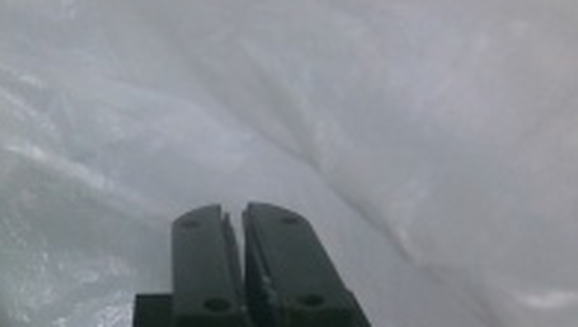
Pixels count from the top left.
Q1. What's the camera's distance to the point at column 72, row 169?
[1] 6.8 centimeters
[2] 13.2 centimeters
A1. [2]

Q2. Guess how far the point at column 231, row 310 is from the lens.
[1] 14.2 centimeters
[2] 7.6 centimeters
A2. [2]

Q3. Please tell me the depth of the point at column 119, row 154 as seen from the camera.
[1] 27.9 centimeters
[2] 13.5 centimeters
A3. [2]

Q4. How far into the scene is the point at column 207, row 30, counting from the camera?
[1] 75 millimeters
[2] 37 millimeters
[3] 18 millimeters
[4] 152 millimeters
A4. [4]

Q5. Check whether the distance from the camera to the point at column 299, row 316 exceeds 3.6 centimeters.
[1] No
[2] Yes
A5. [2]

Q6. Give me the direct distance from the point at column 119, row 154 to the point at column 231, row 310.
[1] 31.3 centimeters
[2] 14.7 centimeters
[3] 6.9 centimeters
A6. [3]

